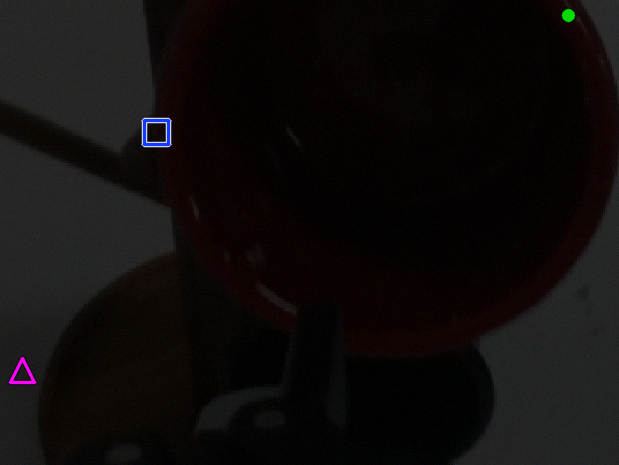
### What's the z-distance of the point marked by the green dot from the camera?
213 mm

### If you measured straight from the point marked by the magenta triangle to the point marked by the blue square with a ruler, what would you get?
260 mm

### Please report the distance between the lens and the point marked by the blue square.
232 mm

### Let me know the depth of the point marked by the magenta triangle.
465 mm

